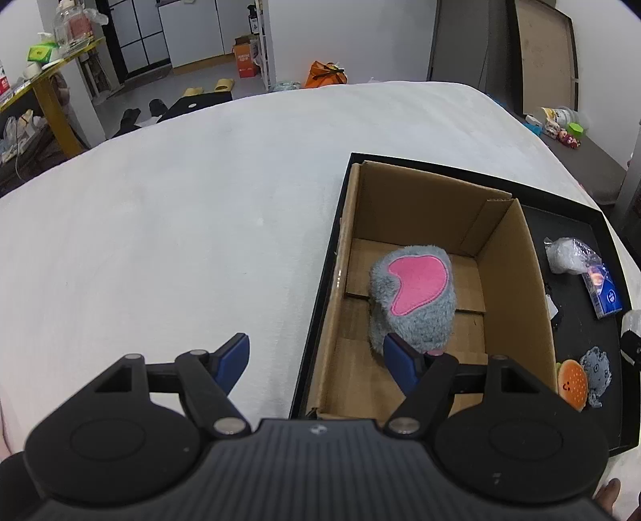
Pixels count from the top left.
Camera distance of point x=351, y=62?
around 126.5 centimeters
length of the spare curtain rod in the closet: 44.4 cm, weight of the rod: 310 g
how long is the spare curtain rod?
the spare curtain rod is 44.4 cm long.
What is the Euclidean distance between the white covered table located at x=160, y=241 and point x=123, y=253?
around 5.6 centimeters
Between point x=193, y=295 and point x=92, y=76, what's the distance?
around 306.5 centimeters
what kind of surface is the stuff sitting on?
a table with a white cover
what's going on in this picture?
a black gripper with blue tips is over an open cardboard box holding a fuzzy grey item with a pink patch, with a few small things beside the box in a black tray.
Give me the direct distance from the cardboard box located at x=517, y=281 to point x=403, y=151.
around 28.7 centimeters
